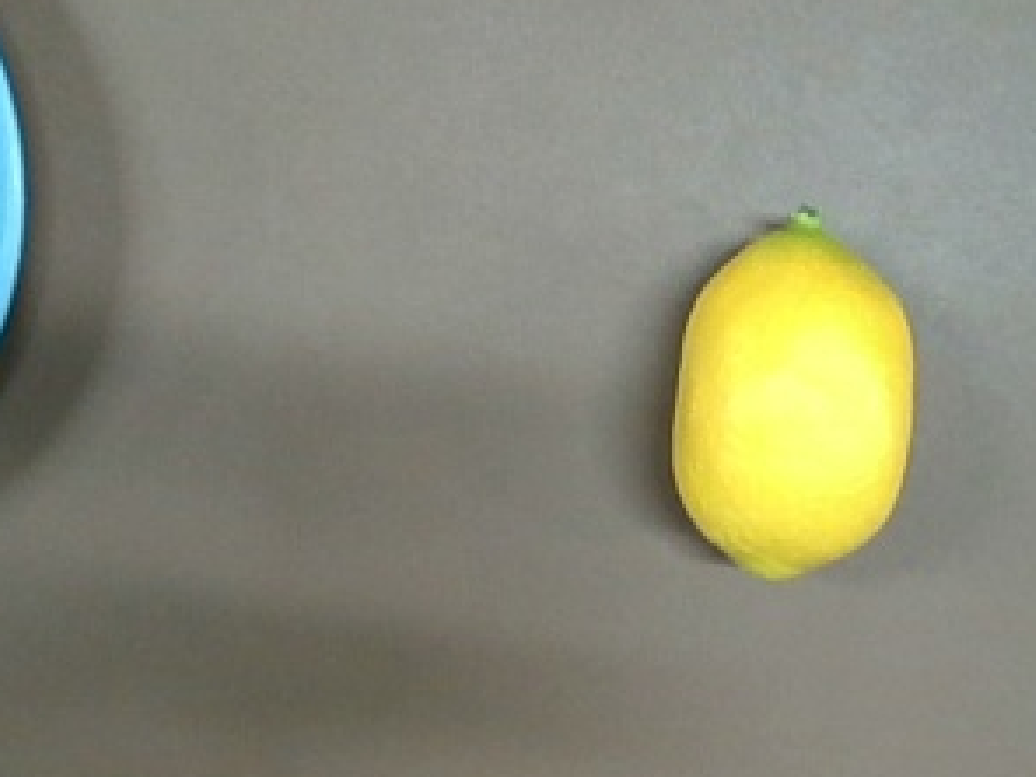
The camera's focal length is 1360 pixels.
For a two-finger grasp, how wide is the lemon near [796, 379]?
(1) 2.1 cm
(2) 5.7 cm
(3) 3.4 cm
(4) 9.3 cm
(2)
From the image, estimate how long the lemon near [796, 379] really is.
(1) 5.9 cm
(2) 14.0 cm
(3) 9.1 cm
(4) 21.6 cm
(3)
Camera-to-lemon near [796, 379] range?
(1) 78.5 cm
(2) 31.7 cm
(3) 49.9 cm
(2)
